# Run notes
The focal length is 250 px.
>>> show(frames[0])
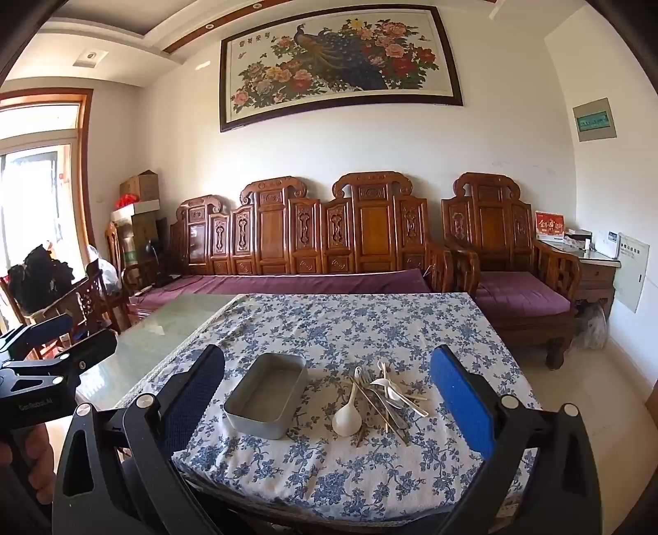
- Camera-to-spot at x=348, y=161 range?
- 1.58 m.
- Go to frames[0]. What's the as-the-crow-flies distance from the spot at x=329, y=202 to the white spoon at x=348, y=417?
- 1.44 m.
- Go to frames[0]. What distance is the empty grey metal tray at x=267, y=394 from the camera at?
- 0.51 m.
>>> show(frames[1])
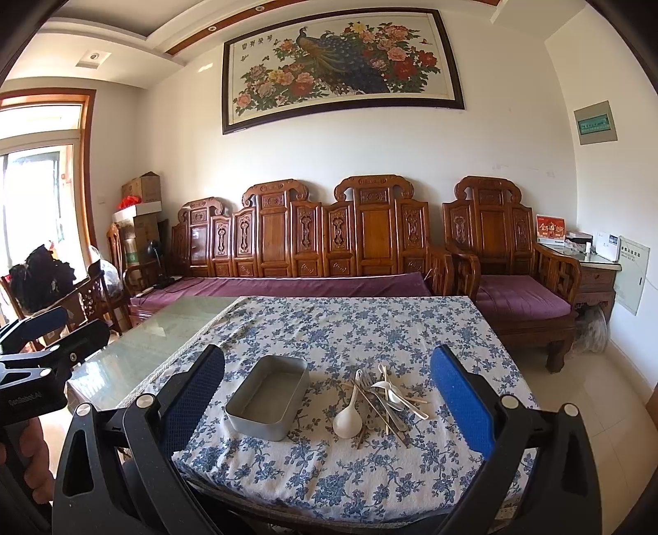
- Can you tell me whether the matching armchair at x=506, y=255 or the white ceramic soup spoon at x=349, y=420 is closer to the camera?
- The white ceramic soup spoon.
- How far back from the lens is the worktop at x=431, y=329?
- 0.73 m.
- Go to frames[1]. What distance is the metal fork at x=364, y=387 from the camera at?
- 0.53 m.
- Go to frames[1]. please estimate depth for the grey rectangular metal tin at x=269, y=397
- 0.51 m.
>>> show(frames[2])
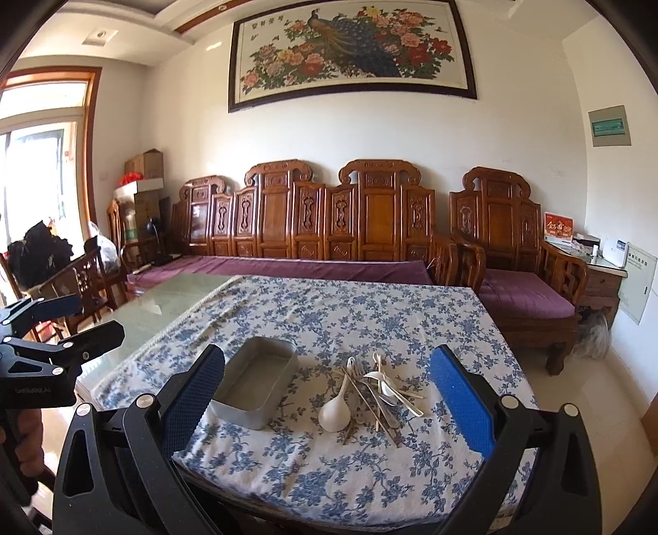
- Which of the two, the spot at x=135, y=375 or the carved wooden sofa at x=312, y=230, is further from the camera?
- The carved wooden sofa at x=312, y=230.
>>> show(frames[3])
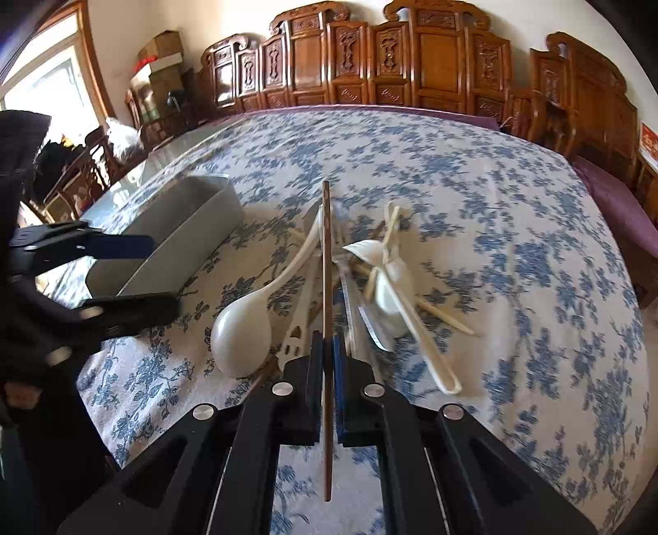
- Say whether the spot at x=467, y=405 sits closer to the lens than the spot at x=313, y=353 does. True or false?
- False.
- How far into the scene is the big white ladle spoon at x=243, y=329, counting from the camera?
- 0.17 m.
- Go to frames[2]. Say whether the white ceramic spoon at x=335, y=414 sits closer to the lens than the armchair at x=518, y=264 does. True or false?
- True.
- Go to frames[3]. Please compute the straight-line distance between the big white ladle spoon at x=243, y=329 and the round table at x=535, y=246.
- 0.29 m.
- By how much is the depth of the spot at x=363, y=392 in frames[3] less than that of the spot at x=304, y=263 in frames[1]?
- 1.64 m.
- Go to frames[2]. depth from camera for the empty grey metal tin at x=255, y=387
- 0.47 m.
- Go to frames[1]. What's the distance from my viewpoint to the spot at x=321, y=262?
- 1.69 m.
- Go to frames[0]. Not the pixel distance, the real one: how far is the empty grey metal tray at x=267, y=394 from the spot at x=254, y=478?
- 0.21 m.
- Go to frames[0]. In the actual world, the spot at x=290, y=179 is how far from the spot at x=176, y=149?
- 1.22 m.
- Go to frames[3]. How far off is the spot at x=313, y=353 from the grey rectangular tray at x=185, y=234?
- 0.20 m.
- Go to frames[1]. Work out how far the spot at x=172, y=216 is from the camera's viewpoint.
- 2.01 m.
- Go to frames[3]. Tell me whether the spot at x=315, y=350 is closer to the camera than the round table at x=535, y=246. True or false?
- True.
